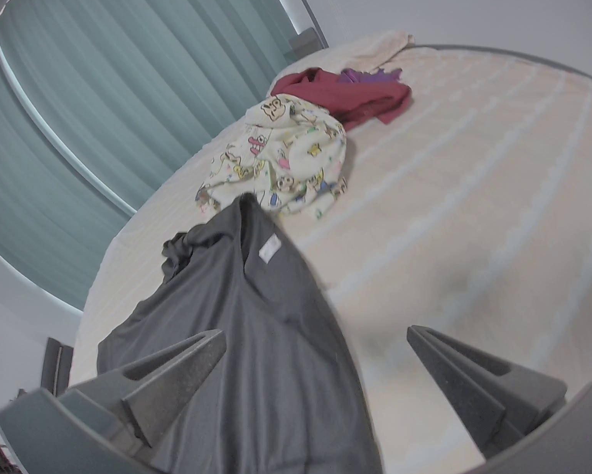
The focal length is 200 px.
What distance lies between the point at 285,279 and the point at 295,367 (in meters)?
0.092

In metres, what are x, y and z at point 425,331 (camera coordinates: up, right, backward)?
(-0.044, 0.059, -0.077)

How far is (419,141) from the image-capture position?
243 millimetres

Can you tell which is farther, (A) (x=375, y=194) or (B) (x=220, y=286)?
(B) (x=220, y=286)

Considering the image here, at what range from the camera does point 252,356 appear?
7.25 inches

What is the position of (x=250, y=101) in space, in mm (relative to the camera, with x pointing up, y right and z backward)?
(967, -344, -1260)

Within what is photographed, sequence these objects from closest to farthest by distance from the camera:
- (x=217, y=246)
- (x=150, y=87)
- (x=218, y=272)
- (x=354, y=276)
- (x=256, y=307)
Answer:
(x=354, y=276), (x=256, y=307), (x=218, y=272), (x=217, y=246), (x=150, y=87)

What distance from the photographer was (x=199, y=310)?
0.839ft

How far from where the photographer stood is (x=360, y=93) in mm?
291

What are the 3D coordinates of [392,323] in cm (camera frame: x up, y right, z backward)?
(-7.0, 7.8, -14.4)

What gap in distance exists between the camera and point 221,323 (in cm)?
22.9

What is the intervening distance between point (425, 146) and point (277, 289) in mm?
273

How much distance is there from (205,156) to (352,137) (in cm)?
74.7

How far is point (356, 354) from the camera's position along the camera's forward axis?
14.5cm

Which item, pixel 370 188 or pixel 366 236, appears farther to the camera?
pixel 370 188

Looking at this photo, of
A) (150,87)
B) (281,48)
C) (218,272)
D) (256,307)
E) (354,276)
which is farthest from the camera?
(281,48)

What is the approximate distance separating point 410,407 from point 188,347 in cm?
14.9

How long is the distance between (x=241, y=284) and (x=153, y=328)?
0.220 m

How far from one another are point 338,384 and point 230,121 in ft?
5.166

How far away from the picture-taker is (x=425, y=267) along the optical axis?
0.507 feet

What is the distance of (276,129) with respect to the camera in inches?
12.52

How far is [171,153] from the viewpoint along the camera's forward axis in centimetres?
124.4

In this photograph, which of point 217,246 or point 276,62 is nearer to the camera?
point 217,246
